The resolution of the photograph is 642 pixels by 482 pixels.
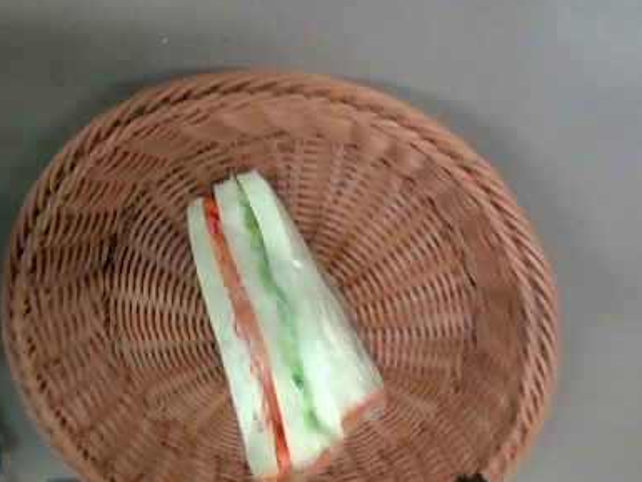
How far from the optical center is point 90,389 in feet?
1.221

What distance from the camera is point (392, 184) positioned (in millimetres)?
334

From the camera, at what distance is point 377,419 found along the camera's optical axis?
0.376 m

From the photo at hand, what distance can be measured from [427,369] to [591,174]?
0.140 m

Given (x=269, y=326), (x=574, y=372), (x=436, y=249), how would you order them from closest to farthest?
(x=269, y=326) → (x=436, y=249) → (x=574, y=372)

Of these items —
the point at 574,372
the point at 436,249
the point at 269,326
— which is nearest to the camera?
the point at 269,326

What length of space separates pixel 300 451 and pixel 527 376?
12.2cm

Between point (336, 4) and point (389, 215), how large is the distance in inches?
4.35

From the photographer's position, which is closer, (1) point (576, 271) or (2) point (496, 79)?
(2) point (496, 79)

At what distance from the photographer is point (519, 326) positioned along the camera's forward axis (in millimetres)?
325

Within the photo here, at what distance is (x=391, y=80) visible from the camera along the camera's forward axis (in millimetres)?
333

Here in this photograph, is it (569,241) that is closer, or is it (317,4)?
(317,4)

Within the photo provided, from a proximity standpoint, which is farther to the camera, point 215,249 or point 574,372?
point 574,372

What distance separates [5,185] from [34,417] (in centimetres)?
12.9

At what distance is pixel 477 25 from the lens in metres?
0.321

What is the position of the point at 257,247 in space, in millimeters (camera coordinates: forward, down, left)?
(326, 3, 31)

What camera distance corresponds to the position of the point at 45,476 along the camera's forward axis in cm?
43.3

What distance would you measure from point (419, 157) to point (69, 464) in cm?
25.2

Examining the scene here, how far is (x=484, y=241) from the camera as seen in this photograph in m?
0.324

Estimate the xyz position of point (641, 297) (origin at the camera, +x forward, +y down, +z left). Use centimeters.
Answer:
(35.7, 3.2, -18.3)

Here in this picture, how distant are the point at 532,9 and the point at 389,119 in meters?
0.095

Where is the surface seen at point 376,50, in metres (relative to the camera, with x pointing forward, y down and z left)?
(0.329, -0.097, -0.029)

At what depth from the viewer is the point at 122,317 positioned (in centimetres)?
37.3
